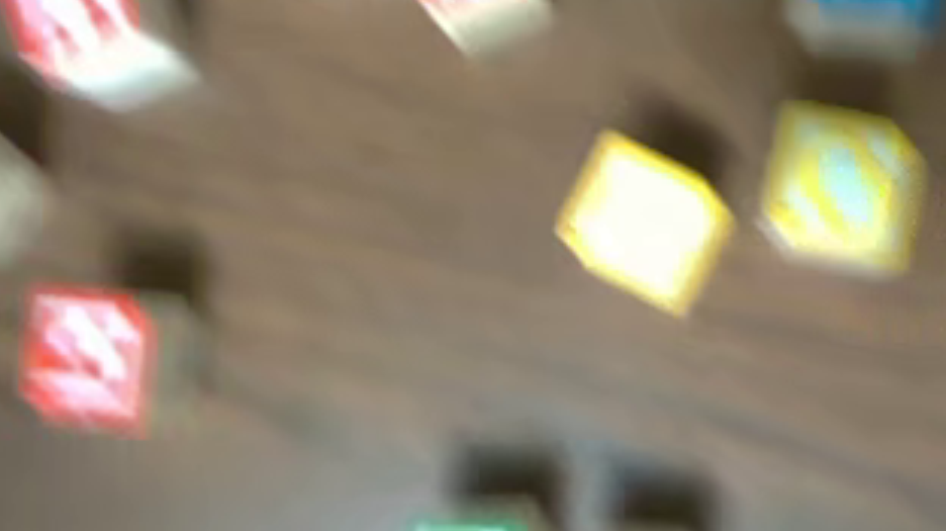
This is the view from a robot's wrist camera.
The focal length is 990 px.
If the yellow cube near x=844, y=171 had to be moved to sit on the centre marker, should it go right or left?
Left.
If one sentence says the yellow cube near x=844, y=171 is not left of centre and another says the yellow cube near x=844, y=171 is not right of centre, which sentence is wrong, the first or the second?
The second.
